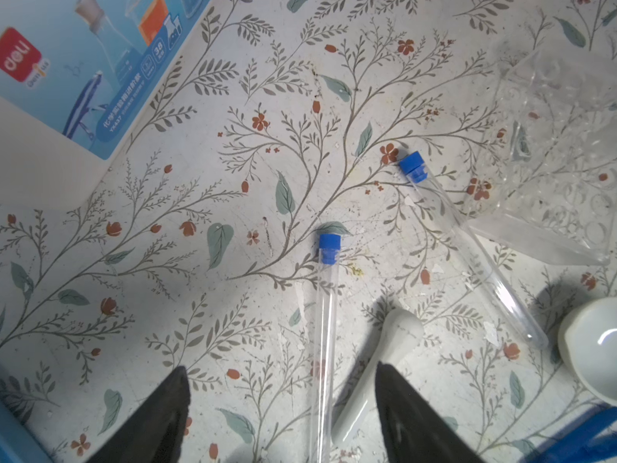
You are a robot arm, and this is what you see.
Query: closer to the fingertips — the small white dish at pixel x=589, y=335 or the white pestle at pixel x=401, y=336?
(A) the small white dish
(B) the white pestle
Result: B
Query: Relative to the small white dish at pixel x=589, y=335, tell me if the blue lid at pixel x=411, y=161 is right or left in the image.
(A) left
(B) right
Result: A
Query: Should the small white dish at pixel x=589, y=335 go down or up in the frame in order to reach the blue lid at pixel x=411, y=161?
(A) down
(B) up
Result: B
